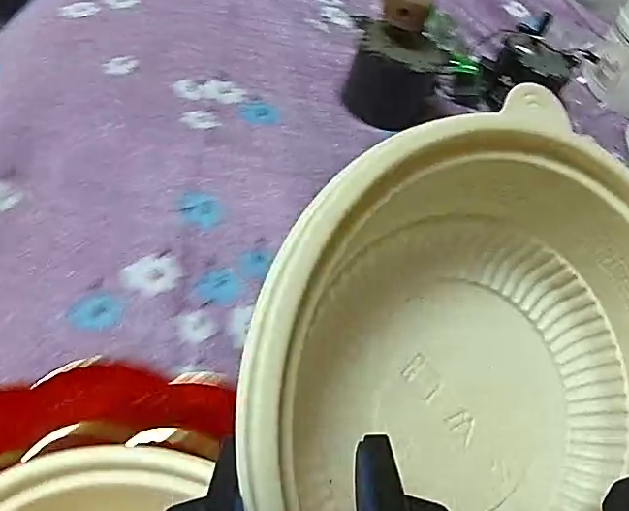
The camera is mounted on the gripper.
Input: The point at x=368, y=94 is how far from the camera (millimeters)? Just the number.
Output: 381
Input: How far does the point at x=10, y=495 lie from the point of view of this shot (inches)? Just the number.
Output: 5
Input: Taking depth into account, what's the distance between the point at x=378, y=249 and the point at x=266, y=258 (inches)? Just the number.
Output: 7
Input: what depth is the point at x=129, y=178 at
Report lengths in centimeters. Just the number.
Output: 31
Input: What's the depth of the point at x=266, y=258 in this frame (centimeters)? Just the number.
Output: 31
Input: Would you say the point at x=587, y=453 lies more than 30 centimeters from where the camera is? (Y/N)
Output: N
